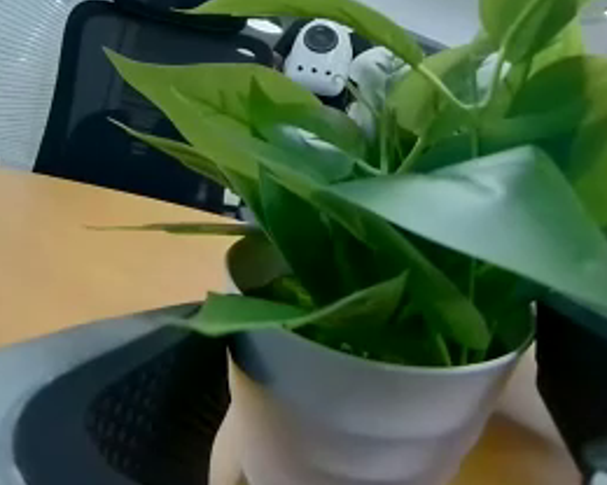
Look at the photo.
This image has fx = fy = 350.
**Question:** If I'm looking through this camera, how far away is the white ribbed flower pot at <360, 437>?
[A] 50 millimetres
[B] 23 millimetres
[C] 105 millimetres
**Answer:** [C]

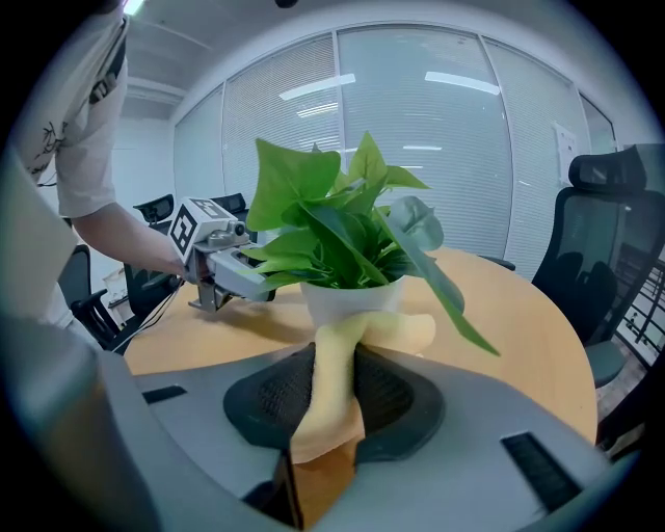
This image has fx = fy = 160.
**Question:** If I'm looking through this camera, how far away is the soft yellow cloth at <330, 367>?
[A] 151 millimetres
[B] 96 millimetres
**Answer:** [B]

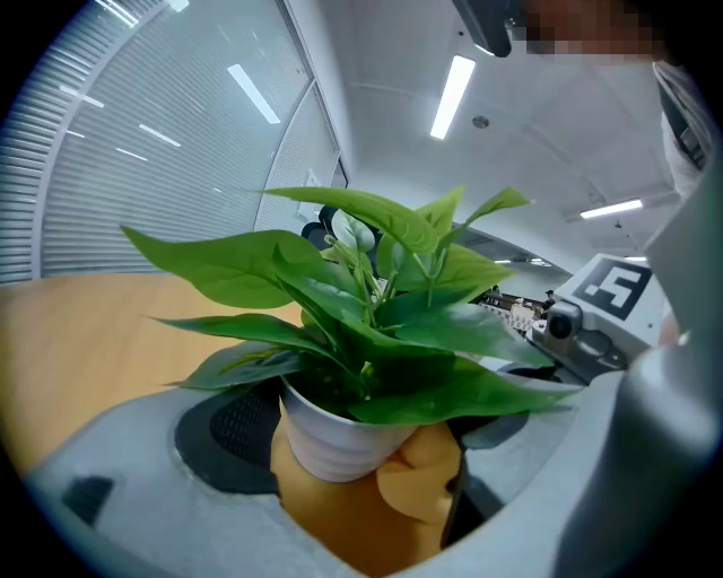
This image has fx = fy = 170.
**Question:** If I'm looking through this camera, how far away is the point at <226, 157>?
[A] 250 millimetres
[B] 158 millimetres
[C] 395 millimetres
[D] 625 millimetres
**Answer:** [D]

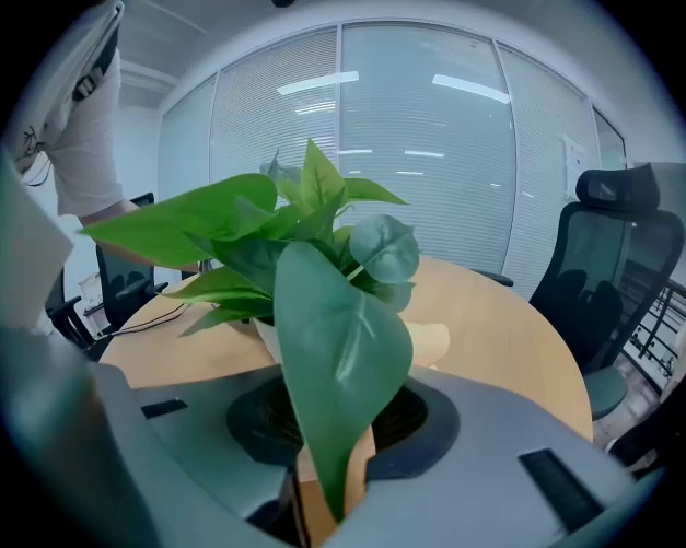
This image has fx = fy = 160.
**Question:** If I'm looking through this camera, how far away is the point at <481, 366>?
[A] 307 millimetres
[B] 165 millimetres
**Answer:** [B]

